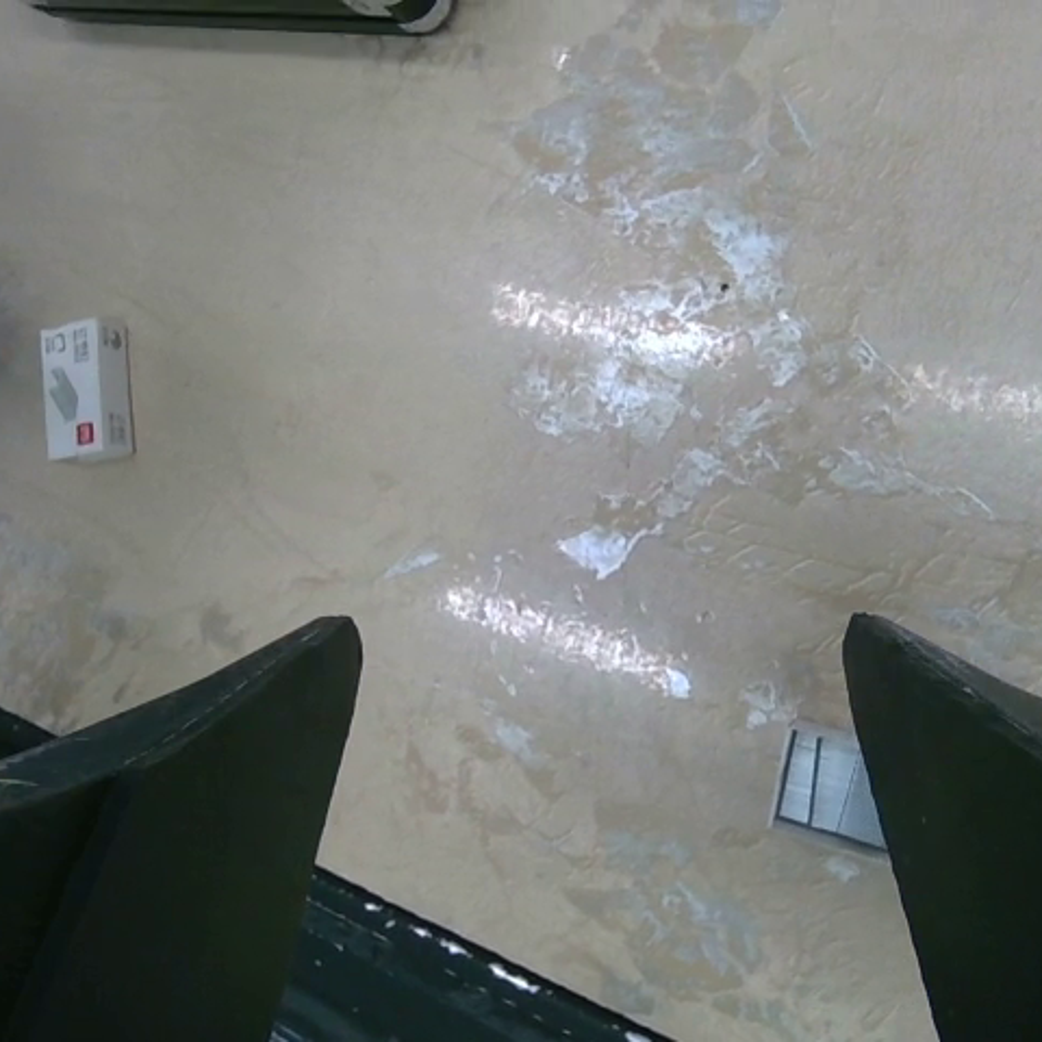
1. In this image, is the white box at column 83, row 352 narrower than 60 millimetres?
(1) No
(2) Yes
(2)
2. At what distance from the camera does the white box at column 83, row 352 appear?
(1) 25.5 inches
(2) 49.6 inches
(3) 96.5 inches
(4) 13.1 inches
(4)
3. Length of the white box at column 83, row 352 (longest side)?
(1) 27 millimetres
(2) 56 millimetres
(2)
